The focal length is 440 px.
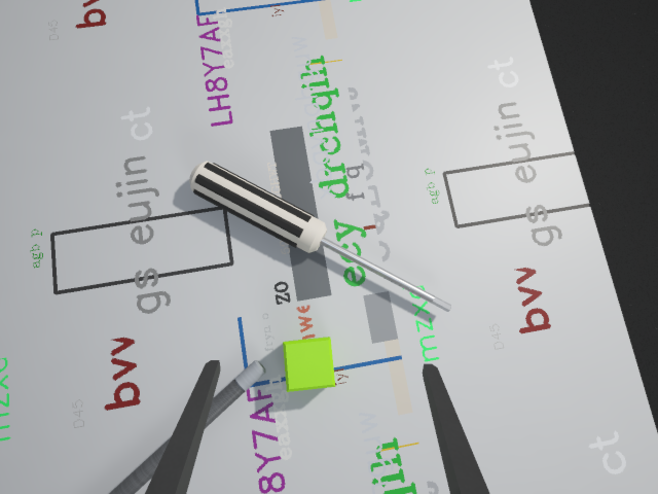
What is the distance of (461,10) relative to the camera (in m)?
0.274

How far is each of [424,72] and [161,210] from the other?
0.174 m

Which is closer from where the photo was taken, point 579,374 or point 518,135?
point 579,374

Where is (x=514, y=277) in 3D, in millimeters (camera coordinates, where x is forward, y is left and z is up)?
(242, -103, -17)

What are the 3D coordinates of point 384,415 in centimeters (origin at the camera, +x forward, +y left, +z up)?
(22.6, -2.8, -8.7)

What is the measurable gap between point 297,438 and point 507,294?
0.136 m

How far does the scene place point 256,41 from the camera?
264 mm

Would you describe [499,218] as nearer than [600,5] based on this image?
Yes

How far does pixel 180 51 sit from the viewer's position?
10.27 inches

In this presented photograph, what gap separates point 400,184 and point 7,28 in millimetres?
251

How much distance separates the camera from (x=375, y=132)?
0.256 m

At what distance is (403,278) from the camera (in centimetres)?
24.0

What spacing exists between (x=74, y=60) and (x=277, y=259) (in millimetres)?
170

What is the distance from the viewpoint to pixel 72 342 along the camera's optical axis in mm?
227

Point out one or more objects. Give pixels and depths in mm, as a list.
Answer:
- screwdriver (281, 219): 223 mm
- block (308, 364): 207 mm
- pen (216, 411): 215 mm

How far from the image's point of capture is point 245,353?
22.9 centimetres

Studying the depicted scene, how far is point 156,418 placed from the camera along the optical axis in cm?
22.1

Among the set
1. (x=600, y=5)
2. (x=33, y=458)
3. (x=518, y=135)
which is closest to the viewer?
(x=33, y=458)
